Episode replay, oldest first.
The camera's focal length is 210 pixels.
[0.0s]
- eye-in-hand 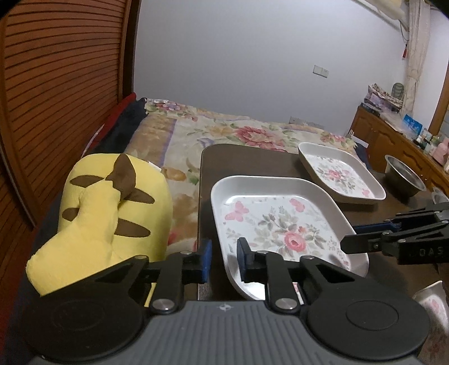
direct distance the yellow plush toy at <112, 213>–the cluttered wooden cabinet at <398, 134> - 203 cm
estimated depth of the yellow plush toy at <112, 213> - 26 cm
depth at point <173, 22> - 133 cm
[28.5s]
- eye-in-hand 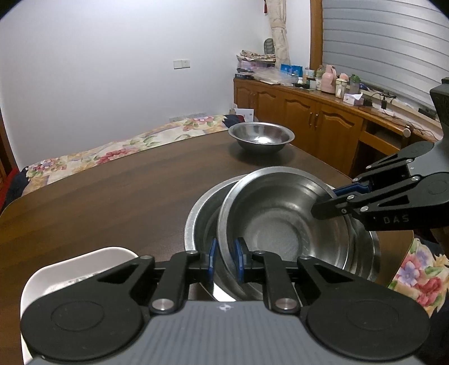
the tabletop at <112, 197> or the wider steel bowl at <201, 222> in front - the wider steel bowl
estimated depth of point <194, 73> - 185 cm
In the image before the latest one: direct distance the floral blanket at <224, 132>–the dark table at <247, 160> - 76 cm
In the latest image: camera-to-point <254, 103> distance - 190 cm
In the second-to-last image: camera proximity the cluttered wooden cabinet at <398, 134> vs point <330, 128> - the cluttered wooden cabinet at <398, 134>
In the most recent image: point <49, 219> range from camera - 25 cm
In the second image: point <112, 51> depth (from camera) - 133 cm
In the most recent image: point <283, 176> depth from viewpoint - 20 cm
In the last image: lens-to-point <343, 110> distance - 110 cm
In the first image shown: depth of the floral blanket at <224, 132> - 102 cm
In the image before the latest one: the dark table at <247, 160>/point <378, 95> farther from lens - point <378, 95>
